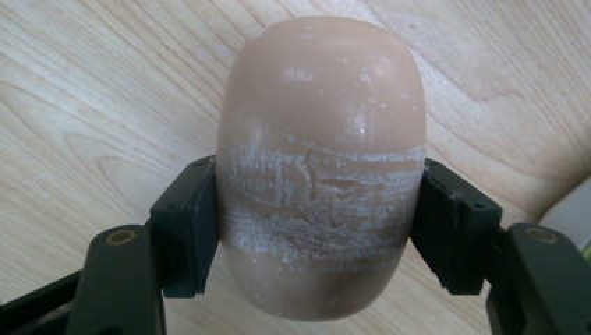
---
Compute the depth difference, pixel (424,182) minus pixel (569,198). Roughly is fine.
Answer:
-0.03 m.
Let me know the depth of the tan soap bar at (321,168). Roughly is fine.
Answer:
0.07 m.
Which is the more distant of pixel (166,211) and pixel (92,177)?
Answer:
Pixel (92,177).
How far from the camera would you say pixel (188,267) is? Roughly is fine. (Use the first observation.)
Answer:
0.07 m.
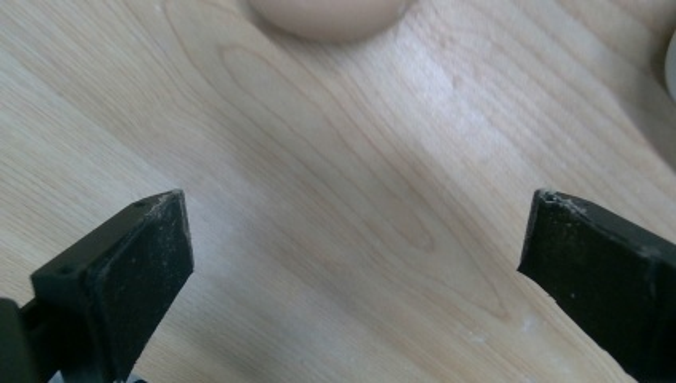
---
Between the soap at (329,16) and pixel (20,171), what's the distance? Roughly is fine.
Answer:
0.12 m.
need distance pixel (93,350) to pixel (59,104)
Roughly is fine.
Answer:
0.09 m.
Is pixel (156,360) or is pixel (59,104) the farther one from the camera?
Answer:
Pixel (156,360).
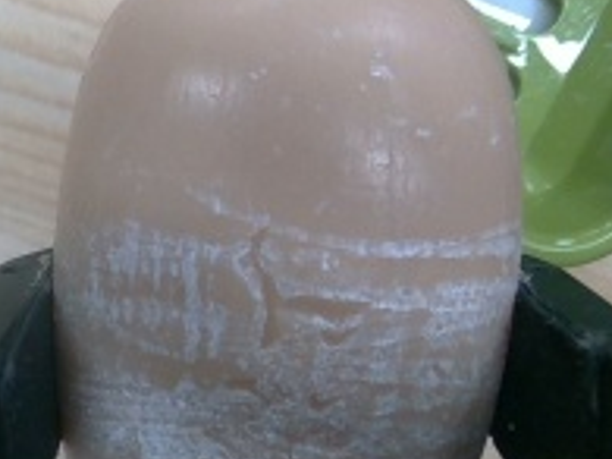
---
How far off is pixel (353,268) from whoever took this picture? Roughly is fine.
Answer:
0.07 m.
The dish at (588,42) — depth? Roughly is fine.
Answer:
0.15 m.
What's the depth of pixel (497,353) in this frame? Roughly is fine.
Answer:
0.08 m.
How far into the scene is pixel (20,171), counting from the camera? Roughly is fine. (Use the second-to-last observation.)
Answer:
0.12 m.
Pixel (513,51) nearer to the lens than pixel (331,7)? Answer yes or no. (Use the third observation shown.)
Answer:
No.
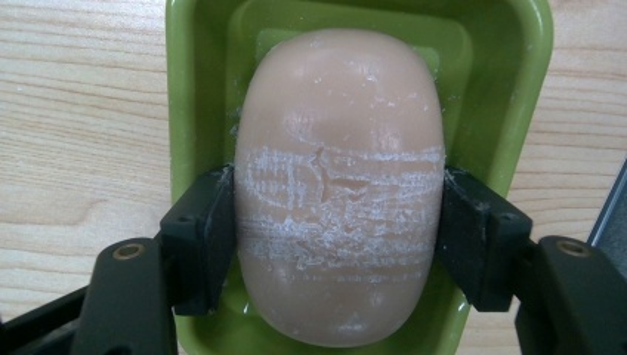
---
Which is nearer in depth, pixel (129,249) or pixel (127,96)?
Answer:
Pixel (129,249).
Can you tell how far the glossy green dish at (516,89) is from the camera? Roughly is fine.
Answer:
0.08 m.
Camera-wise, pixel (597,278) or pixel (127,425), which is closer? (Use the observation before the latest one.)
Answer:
Pixel (127,425).
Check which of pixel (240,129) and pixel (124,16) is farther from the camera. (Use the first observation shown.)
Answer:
Pixel (124,16).
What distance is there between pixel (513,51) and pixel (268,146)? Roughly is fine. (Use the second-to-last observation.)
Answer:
0.10 m.
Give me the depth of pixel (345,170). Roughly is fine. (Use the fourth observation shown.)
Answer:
0.07 m.
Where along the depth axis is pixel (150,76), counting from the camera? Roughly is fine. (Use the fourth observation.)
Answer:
0.11 m.
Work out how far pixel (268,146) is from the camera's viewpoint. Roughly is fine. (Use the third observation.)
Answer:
0.07 m.
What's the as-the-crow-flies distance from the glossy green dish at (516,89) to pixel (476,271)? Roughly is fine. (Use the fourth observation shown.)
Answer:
0.05 m.
